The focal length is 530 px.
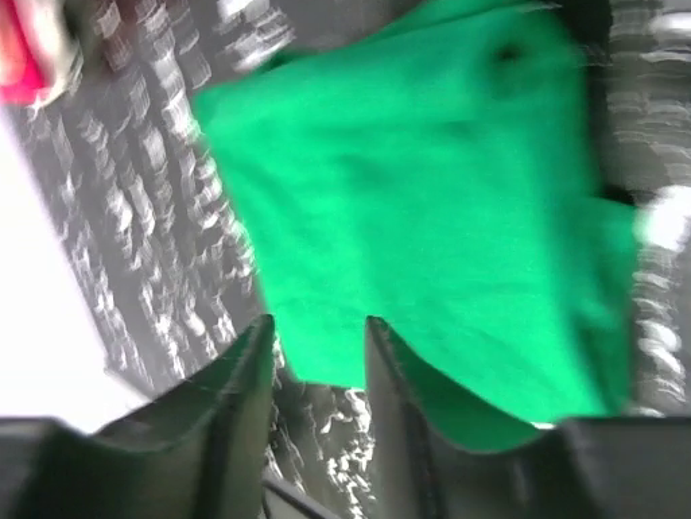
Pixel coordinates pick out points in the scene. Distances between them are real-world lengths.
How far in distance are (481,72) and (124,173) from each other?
408mm

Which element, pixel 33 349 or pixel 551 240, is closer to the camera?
pixel 551 240

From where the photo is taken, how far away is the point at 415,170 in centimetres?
24.0

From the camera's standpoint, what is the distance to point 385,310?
0.284m

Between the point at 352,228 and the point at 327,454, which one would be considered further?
the point at 327,454

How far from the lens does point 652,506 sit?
0.032m

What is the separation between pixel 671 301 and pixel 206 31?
0.970ft

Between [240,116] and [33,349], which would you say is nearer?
[240,116]

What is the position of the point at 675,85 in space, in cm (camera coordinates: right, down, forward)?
(11.4, -6.0, 18.5)

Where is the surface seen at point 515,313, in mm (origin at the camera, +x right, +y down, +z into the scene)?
(71, 23, 224)

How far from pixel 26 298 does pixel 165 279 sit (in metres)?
0.343

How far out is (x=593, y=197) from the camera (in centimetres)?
20.5

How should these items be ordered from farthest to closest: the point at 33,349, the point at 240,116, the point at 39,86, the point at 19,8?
the point at 33,349, the point at 39,86, the point at 19,8, the point at 240,116

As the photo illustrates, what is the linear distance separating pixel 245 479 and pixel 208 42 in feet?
1.025

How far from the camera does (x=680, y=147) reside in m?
0.192

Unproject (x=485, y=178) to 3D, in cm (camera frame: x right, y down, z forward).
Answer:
(5.6, -3.2, 21.3)

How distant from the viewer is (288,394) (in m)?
0.472

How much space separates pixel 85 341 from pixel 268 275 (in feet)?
2.041

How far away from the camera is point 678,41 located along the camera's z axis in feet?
0.587

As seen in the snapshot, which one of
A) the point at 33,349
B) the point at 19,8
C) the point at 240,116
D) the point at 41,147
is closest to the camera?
the point at 240,116

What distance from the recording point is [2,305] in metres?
0.719

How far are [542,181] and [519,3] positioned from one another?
0.203 ft

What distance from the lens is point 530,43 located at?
0.178 meters
